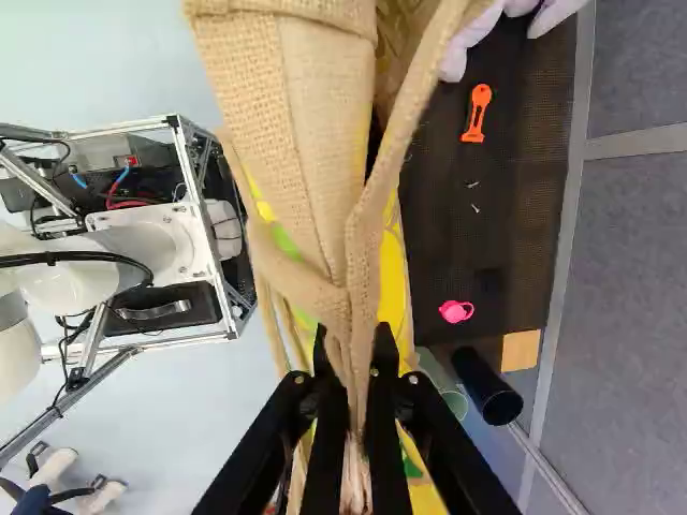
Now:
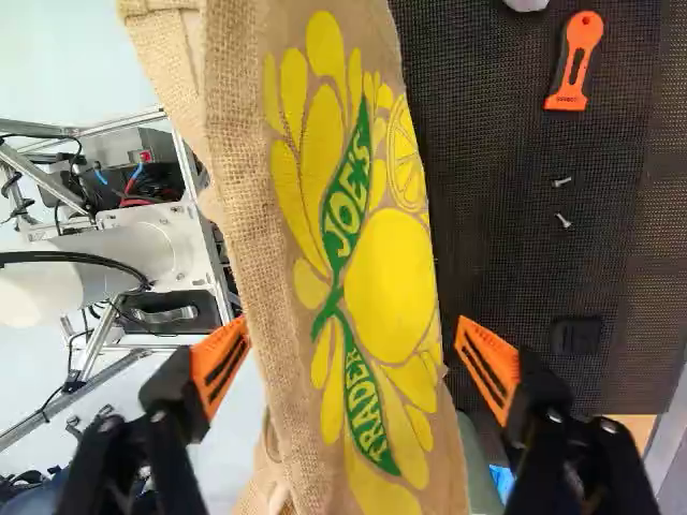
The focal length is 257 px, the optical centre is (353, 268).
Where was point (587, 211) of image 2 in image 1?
[488, 202]
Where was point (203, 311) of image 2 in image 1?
[196, 303]
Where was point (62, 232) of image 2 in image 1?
[42, 236]
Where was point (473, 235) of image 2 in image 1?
[425, 220]
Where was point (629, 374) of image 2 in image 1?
[521, 304]
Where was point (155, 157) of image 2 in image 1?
[141, 161]
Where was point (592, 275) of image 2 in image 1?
[493, 241]
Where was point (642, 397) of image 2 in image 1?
[530, 318]
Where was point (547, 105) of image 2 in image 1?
[462, 139]
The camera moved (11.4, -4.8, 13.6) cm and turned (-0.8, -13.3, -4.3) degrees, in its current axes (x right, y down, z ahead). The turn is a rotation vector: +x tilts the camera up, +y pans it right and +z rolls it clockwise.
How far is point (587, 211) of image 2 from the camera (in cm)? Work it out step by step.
Match in image 1: (488, 202)
Lens distortion: small
Without the rotation = (488, 202) rotated by (0.8, 13.3, 4.3) degrees = (583, 201)
Shift in y = 201 − 211 = -10 px
Pixels from centre = 201 − 268 = -67 px
Depth = (focal length × move down − pixels from centre × move ahead) / shift = (257 × (-4.8) − (-67) × 13.6) / (-10) = (-1233.6 − (-911.2)) / (-10) = -322.4 / (-10) = 32.2 cm
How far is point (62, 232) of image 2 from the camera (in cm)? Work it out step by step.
Match in image 1: (42, 236)
Lens distortion: too large to triangulate
Depth ≈ 57.1 cm
